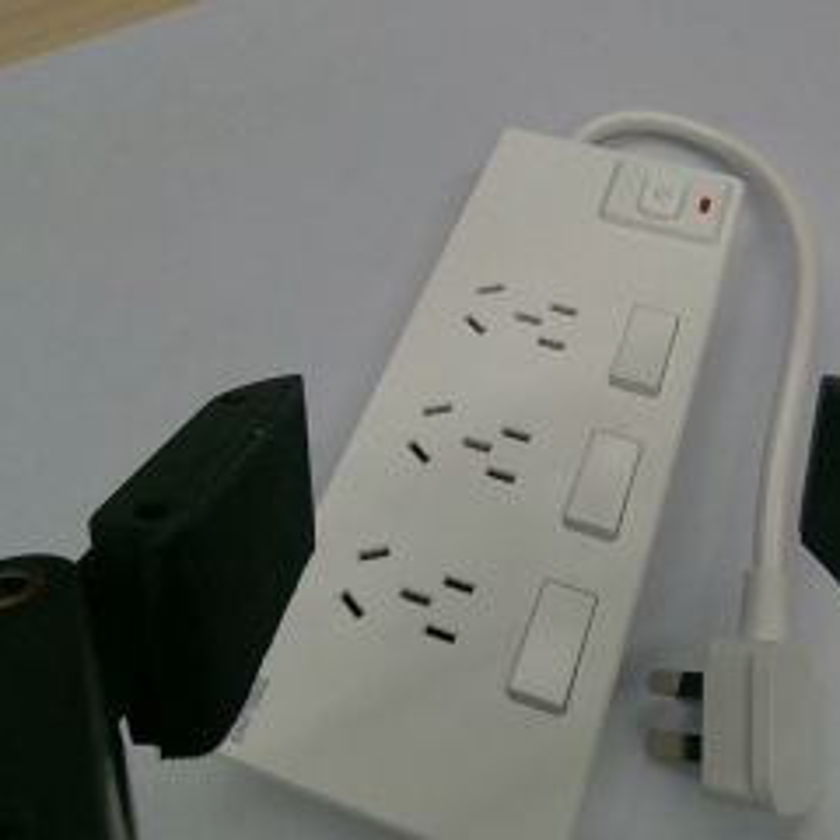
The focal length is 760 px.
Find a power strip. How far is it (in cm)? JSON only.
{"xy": [432, 701], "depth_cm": 17.7}
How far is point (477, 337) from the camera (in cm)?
22.4
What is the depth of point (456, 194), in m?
0.285
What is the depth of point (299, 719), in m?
0.176
